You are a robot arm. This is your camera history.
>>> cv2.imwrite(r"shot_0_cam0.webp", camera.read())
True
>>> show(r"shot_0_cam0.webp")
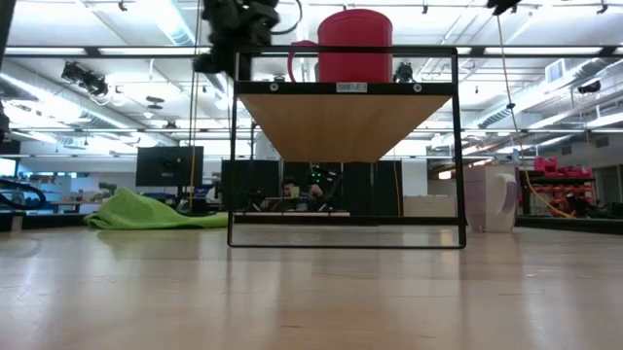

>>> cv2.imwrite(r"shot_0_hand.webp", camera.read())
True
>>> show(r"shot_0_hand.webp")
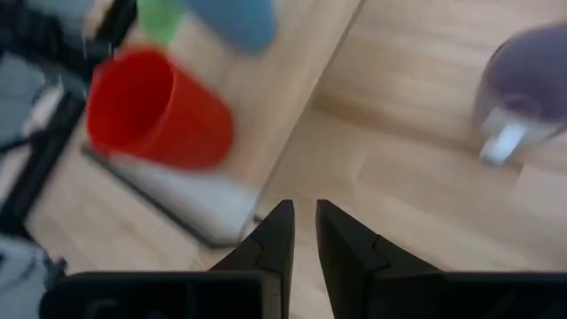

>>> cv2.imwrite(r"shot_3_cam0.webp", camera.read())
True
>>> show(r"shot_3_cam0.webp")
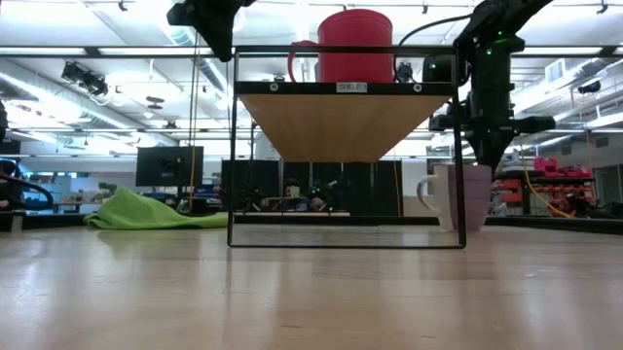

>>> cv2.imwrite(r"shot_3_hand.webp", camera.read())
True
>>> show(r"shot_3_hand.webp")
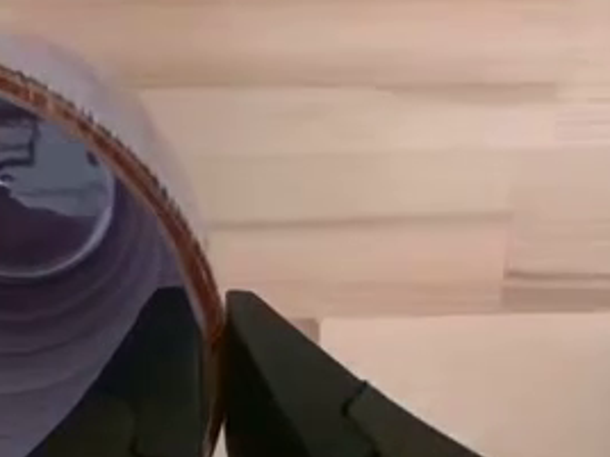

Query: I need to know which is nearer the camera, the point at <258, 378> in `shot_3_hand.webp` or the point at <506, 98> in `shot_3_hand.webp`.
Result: point at <258, 378> in `shot_3_hand.webp`
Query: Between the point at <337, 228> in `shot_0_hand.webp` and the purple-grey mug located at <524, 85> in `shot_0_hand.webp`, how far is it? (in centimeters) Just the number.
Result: 30.4
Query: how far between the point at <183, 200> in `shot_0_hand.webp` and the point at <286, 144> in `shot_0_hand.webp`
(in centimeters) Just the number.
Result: 11.3
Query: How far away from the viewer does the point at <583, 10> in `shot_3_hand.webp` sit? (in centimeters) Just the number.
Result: 19.6
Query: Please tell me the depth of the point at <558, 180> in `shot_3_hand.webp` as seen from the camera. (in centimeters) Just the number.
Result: 20.8
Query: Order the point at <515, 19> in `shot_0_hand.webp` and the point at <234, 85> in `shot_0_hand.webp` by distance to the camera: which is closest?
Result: point at <234, 85> in `shot_0_hand.webp`
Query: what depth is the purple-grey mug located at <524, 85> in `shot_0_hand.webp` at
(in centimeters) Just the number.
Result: 27.2
